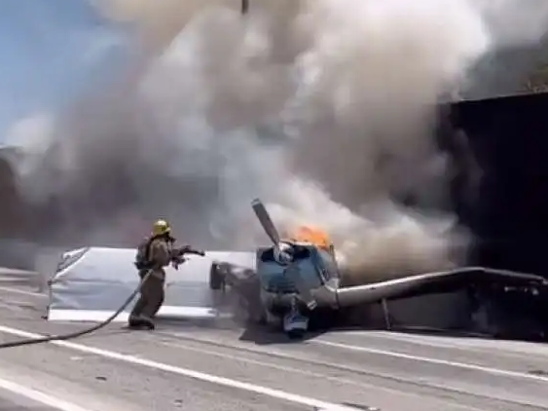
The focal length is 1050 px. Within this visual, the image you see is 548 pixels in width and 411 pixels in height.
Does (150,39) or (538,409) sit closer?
(538,409)

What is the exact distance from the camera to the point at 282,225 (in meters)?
18.1

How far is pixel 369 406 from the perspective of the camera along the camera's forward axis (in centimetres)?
941

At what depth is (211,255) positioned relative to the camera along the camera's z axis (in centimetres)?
1741

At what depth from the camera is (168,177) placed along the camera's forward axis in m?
24.5

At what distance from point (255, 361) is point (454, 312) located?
5.47 m

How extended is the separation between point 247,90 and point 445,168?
5.80 meters

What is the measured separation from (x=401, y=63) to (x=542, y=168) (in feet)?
14.7

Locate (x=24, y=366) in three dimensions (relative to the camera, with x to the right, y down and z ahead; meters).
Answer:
(-2.75, 1.78, 11.54)

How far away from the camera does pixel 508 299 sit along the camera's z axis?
16392mm

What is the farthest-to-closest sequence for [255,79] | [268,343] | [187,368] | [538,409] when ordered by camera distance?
[255,79] → [268,343] → [187,368] → [538,409]

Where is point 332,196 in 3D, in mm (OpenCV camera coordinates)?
(1091, -173, 19515)

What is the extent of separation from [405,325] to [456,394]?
6.86 meters

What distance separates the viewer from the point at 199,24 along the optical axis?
77.7 feet

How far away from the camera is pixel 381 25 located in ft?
66.7

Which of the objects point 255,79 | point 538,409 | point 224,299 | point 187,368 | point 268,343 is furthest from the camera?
point 255,79

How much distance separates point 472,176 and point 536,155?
1.39 meters

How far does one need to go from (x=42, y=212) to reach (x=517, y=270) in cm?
1685

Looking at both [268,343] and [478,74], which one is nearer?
[268,343]

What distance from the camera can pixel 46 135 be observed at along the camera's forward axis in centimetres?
2653

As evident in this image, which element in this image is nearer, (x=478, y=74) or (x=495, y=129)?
(x=495, y=129)

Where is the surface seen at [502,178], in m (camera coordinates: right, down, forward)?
(3.73, -0.44, 17.04)

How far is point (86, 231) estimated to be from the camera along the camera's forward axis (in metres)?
27.0
